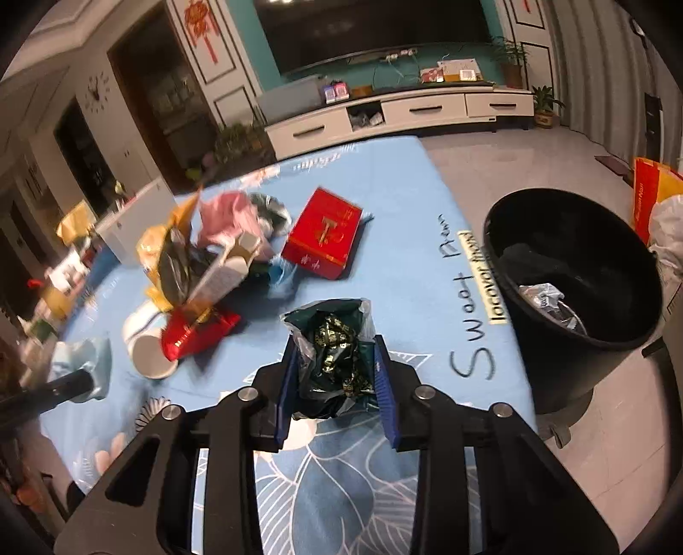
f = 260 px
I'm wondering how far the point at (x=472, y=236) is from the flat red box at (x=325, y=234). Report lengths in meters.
0.142 meters
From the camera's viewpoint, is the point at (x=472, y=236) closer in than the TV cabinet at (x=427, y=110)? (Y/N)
Y
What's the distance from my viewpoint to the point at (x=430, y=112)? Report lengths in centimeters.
146.2 centimeters
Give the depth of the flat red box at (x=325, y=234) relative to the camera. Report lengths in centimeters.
24.1 centimeters
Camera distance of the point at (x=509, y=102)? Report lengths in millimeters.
1272 millimeters
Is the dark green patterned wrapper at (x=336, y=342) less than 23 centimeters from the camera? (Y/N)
Y
